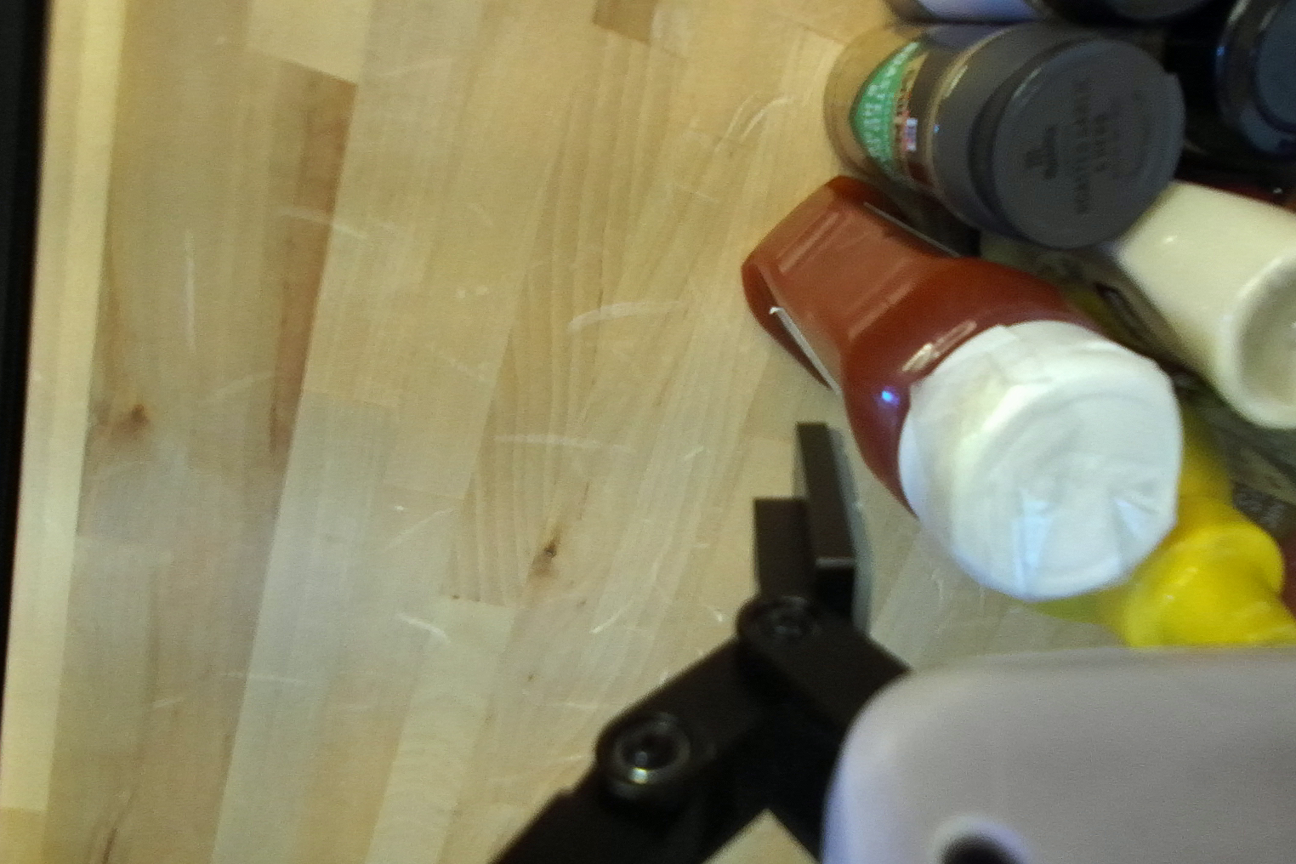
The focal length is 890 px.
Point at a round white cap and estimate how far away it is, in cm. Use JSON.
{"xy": [1039, 432], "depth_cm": 16.1}
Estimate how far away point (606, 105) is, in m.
0.26
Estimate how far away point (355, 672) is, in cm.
32.7
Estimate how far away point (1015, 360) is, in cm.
16.4
